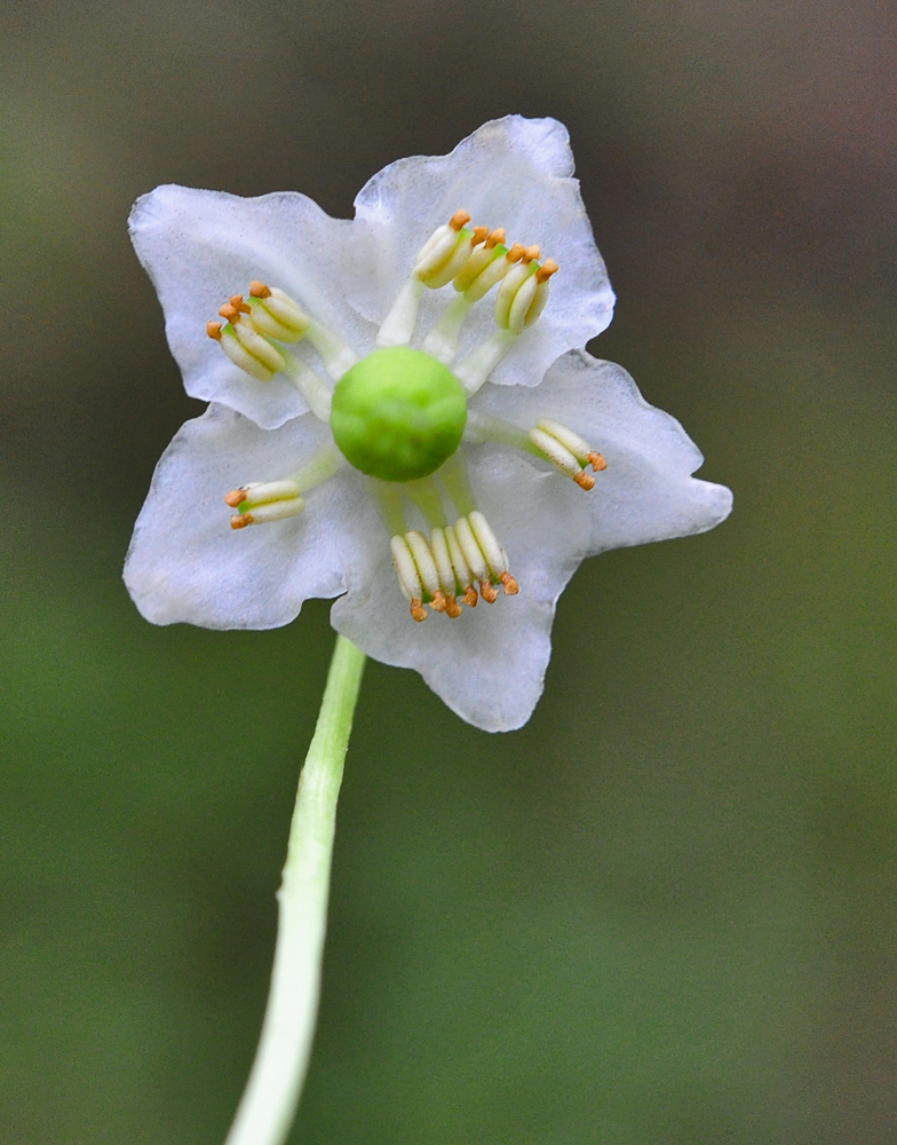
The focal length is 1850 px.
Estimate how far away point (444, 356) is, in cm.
5.2
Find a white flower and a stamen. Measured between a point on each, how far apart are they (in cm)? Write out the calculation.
White flower: pixel (363, 415), depth ≈ 5.0 cm
Stamen: pixel (507, 308), depth ≈ 5.1 cm
Difference in the image plane ≈ 0.5 cm
Depth difference = 5.1 - 5.0 = 0.1 cm
Straight-line distance = sqrt(difference in the image plane^2 + depth difference^2) = sqrt(0.5^2 + 0.1^2) = 0.5 cm
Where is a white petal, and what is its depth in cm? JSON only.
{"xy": [484, 633], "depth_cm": 5.2}
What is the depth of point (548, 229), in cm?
5.1
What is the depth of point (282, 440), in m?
0.052
